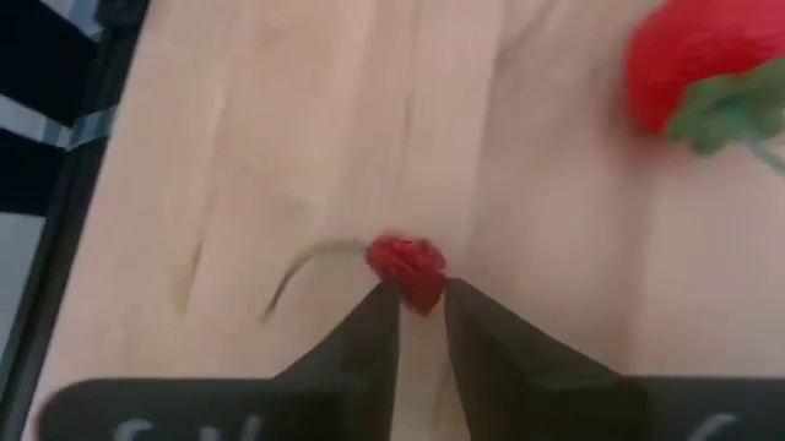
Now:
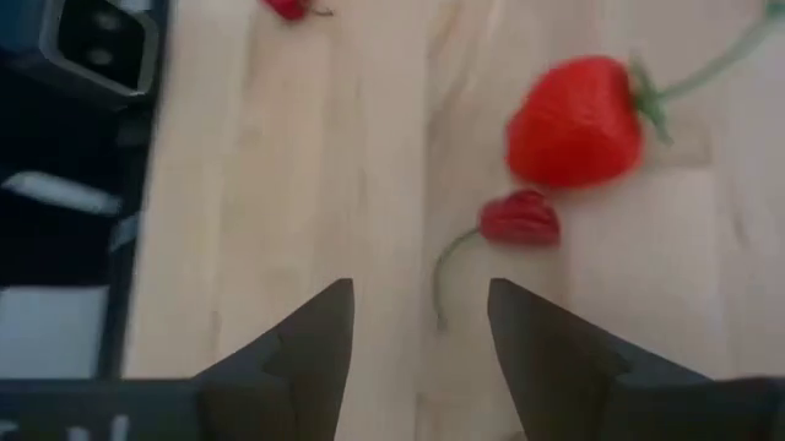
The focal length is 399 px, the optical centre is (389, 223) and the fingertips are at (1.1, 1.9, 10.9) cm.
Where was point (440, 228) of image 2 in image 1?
[501, 180]
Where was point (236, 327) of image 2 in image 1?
[222, 265]
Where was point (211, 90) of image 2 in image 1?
out of view
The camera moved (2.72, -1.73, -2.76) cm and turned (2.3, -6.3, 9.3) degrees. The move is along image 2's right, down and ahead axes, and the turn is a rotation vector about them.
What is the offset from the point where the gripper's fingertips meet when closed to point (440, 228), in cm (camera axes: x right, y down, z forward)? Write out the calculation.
In image 1: (501, 180)
Lens distortion: small
Without the rotation = (501, 180) rotated by (-2.3, 6.3, -9.3) degrees = (542, 173)
Disparity in x = 542 - 440 = 102 px
Pixels from centre = 542 - 389 = 153 px
Depth = (focal length · move right - pixels from centre · move ahead) / disparity = (399 · 2.72 - 153 · (-2.76)) / 102 = (1085.28 - (-422.28)) / 102 = 1507.56 / 102 = 14.8 cm
Right of the camera = (x - centre x) · depth / focal length = (440 - 389) · 14.8 / 399 = 1.9 cm
Down from the camera = (y - centre y) · depth / focal length = (228 - 223) · 14.8 / 399 = 0.2 cm
From the fingertips = (right, down, depth) - fingertips = (1.9, 0.2, 14.8) - (1.1, 1.9, 10.9) = (0.8, -1.7, 3.9) cm
Would the fingertips close on that exact spot? no
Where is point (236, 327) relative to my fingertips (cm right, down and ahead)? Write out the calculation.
In image 1: (222, 265)
Lens distortion: small
Without the rotation = (222, 265) rotated by (-2.3, 6.3, -9.3) degrees = (280, 302)
Disparity in x = 280 - 236 = 44 px
Pixels from centre = 280 - 389 = -109 px
Depth = (focal length · move right - pixels from centre · move ahead) / disparity = (399 · 2.72 - (-109) · (-2.76)) / 44 = (1085.28 - 300.84) / 44 = 784.44 / 44 = 17.8 cm
Right of the camera = (x - centre x) · depth / focal length = (236 - 389) · 17.8 / 399 = -6.8 cm
Down from the camera = (y - centre y) · depth / focal length = (327 - 223) · 17.8 / 399 = 4.6 cm
From the fingertips = (right, down, depth) - fingertips = (-6.8, 4.6, 17.8) - (1.1, 1.9, 10.9) = (-7.9, 2.7, 6.9) cm
Would the fingertips close on that exact spot? no
